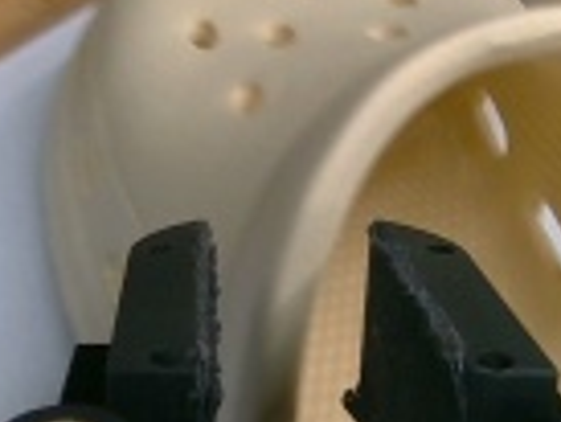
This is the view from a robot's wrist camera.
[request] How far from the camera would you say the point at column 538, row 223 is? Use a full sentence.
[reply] The distance from the camera to the point at column 538, row 223 is 18.4 centimetres.
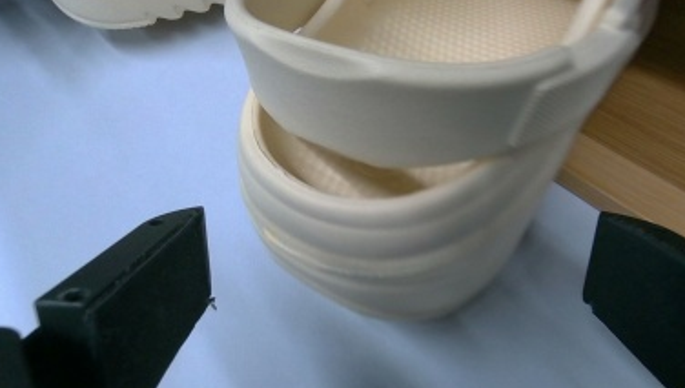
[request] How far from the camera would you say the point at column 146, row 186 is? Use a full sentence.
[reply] The distance from the camera to the point at column 146, row 186 is 18.4 centimetres.
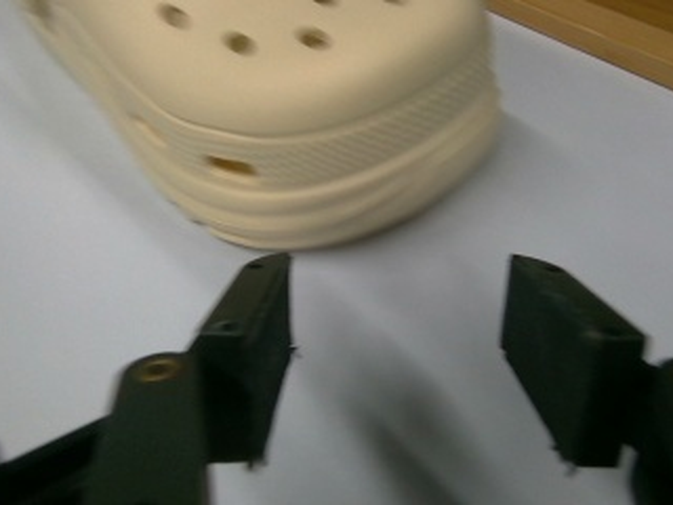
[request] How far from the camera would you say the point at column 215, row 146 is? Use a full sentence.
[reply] The distance from the camera to the point at column 215, row 146 is 12.8 centimetres.
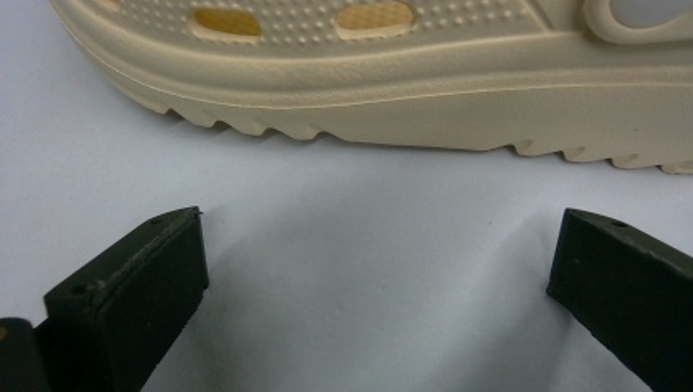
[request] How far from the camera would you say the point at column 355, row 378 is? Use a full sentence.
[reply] The distance from the camera to the point at column 355, row 378 is 9.7 centimetres.
